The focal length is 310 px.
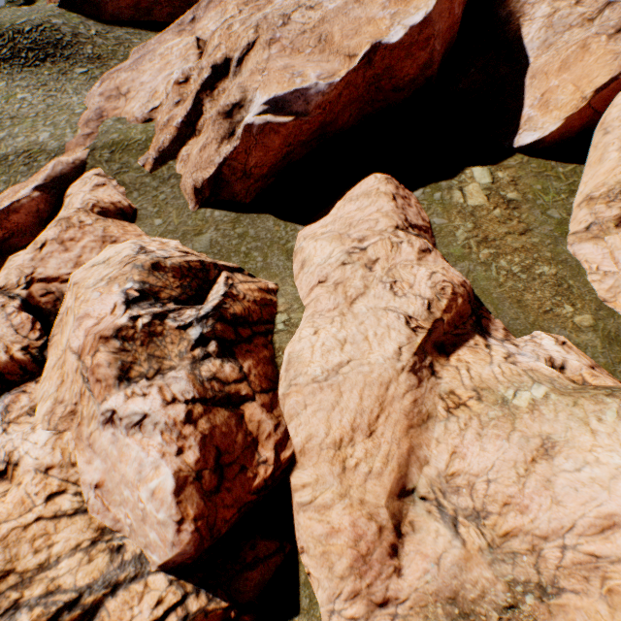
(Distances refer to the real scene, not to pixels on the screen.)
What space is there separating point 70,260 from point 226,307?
530 inches

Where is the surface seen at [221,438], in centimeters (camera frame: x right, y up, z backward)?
(-379, -545, -1326)

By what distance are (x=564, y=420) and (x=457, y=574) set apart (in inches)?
276

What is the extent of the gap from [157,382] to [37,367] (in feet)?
32.1

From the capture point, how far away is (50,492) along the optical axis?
13469mm

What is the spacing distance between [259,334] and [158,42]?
144ft

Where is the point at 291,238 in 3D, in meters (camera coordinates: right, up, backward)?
(-1.42, 5.43, -23.33)

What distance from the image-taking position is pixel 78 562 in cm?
1184

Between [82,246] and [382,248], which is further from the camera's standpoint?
[82,246]

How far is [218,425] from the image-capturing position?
13.4m

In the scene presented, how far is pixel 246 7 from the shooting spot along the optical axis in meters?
37.9

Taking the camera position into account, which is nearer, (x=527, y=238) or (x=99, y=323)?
(x=99, y=323)

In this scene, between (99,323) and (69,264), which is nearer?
(99,323)

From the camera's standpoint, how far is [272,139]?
22531 mm

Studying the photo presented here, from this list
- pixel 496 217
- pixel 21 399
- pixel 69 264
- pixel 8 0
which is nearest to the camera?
pixel 21 399

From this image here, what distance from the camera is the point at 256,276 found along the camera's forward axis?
21.9 metres

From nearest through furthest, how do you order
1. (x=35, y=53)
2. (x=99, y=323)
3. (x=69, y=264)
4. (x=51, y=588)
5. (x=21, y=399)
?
(x=51, y=588), (x=99, y=323), (x=21, y=399), (x=69, y=264), (x=35, y=53)

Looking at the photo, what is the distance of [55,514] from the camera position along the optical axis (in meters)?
12.9

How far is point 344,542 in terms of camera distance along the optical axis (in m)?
12.5

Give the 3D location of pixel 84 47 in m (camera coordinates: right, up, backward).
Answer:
(-29.81, 34.81, -41.03)

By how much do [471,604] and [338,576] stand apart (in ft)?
15.7

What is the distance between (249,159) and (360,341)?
1617 cm

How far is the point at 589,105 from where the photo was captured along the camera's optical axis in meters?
22.6
